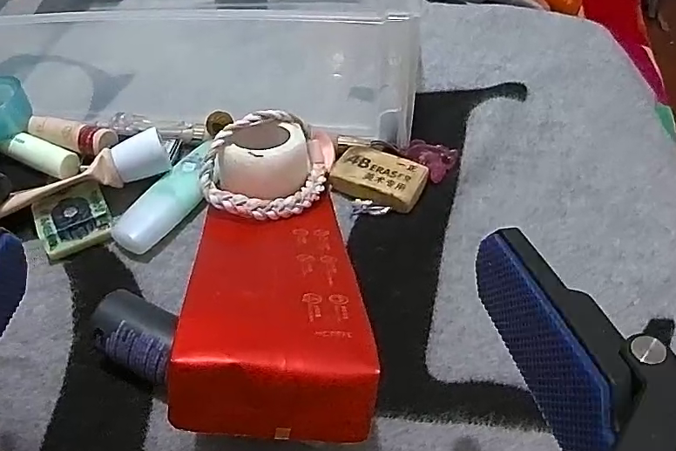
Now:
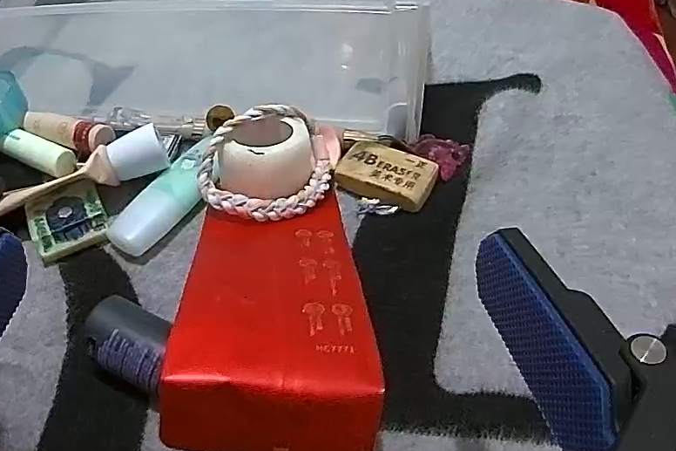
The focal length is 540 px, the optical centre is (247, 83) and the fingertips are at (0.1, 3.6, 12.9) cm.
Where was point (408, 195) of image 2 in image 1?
[400, 196]
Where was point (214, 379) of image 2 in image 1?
[221, 361]
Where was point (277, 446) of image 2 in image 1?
[280, 426]
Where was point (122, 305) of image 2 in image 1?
[128, 298]
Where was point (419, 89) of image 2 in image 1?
[410, 97]
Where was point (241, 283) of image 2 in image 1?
[243, 276]
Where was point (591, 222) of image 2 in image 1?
[576, 224]
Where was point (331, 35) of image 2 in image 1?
[324, 45]
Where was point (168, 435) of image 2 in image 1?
[176, 416]
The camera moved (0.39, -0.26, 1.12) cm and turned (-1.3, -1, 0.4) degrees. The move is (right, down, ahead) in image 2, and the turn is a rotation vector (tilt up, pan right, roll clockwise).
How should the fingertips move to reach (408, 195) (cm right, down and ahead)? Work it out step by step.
In image 1: (400, 196)
Lens distortion: small
Without the rotation = (400, 196) rotated by (1.3, 1, -0.4) degrees = (410, 183)
Disparity in y = 183 - 195 = -12 px
Pixels from centre = 183 - 83 = 100 px
Depth = (focal length * move down - pixels from centre * move ahead) / disparity = (540 * (-0.26) - 100 * 1.12) / (-12) = (-140.4 - 112) / (-12) = -252.4 / (-12) = 21.0 cm
Right of the camera: about 6.6 cm
Down from the camera: about 4.6 cm
Offset = (right, down, depth) - fingertips = (6.6, 4.6, 21.0) - (0.1, 3.6, 12.9) = (6.5, 1.0, 8.1) cm
Between the fingers? no
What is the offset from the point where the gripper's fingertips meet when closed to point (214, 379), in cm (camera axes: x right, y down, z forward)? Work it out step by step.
In image 1: (221, 361)
Lens distortion: too large to triangulate
Depth: about 11.4 cm
Right of the camera: about -0.8 cm
Down from the camera: about 7.0 cm
Offset = (right, down, depth) - fingertips = (-0.8, 7.0, 11.4) - (0.1, 3.6, 12.9) = (-0.9, 3.4, -1.5) cm
Between the fingers? no
